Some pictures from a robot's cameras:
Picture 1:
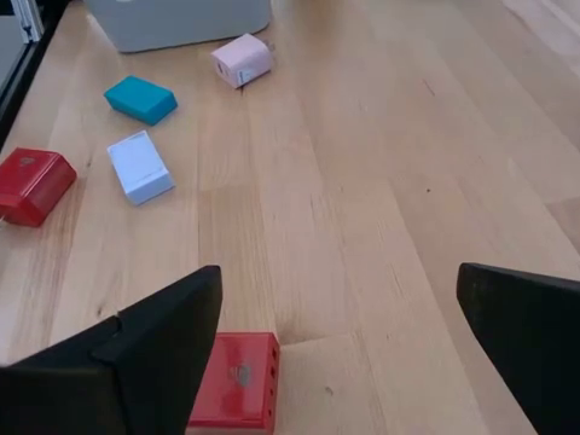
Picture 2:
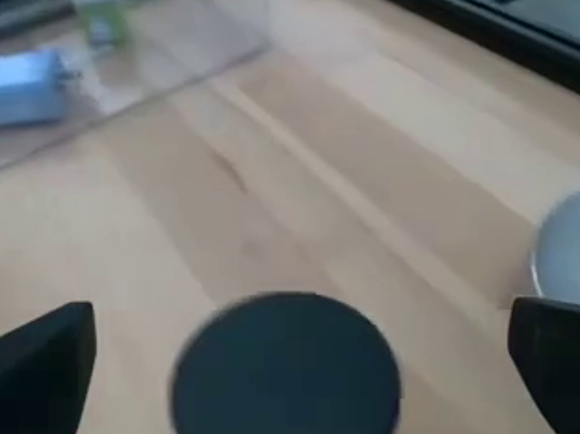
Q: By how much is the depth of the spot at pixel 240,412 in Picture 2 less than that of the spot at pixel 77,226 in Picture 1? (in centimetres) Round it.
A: 19 centimeters
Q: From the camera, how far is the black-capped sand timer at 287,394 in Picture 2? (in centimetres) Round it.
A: about 12 centimeters
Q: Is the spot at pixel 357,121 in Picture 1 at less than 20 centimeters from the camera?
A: no
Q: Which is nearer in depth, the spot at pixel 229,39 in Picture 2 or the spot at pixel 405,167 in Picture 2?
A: the spot at pixel 405,167 in Picture 2
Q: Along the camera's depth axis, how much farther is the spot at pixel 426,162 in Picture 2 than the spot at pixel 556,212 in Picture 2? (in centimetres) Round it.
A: about 8 centimeters
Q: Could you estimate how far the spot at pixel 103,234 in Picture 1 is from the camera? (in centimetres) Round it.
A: about 29 centimeters
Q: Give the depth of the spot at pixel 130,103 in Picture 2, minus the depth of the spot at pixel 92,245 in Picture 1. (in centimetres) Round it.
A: 9 centimeters
